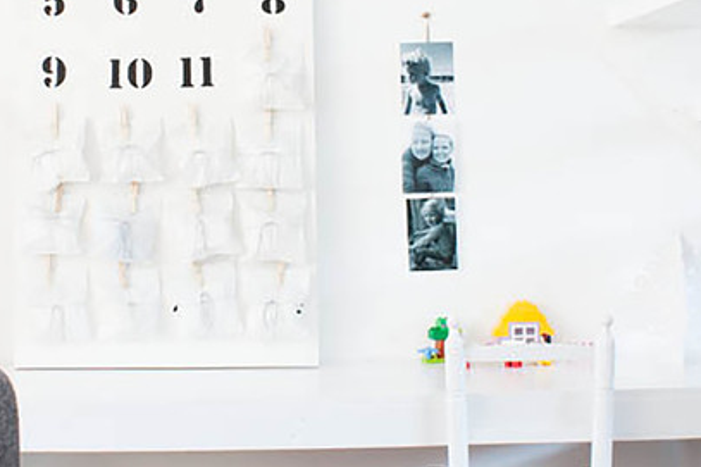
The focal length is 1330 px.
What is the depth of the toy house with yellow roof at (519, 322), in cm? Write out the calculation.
Edges: (491, 333), (554, 333)
Actual span ≈ 14.6 cm
Span in pixels = 554 - 491 = 63 px
Distance = focal length * actual span / span in pixels = 1330 * 14.6 / 63 = 308.2 cm
